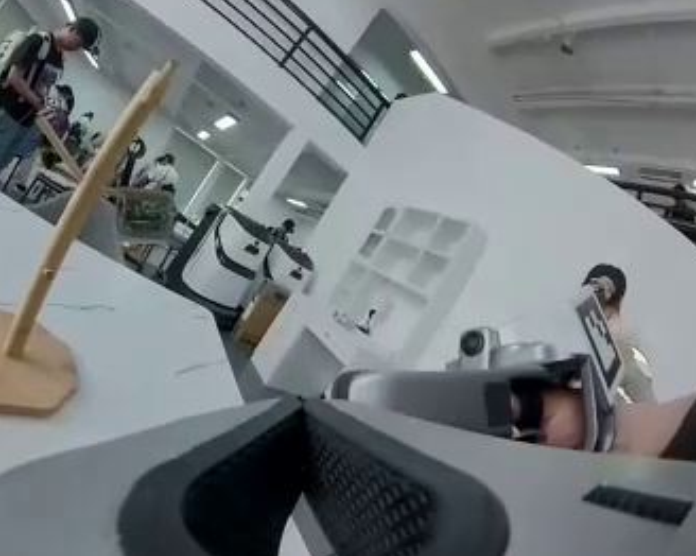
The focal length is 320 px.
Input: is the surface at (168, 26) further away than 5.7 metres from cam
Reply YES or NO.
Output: NO
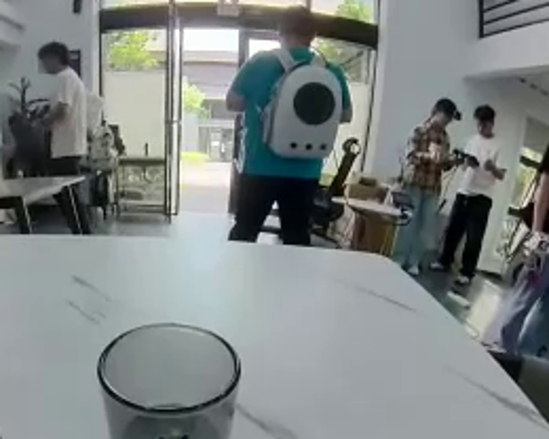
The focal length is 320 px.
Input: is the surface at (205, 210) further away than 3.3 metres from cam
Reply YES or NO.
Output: YES
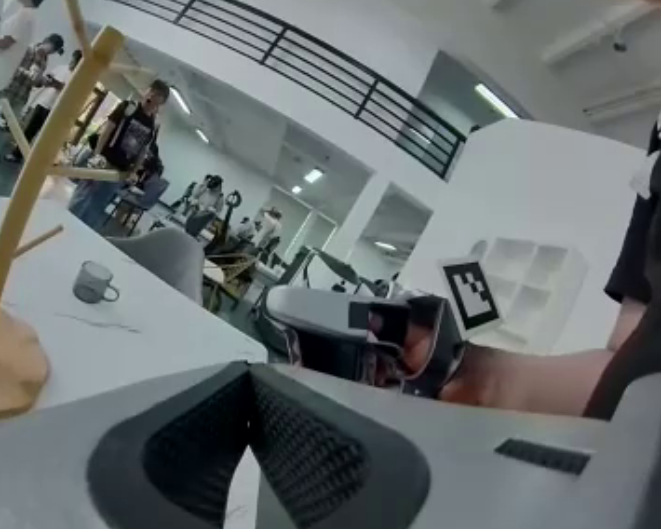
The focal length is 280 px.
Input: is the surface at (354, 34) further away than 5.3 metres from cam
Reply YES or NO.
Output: NO
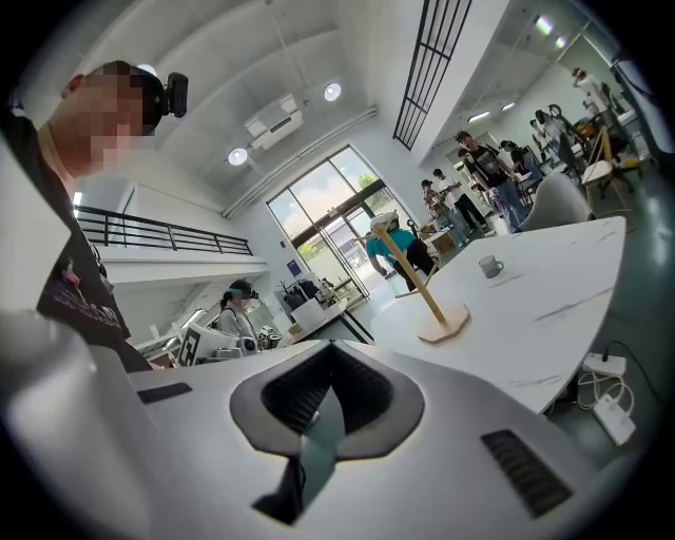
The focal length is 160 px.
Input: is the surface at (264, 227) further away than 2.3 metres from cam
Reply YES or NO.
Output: YES
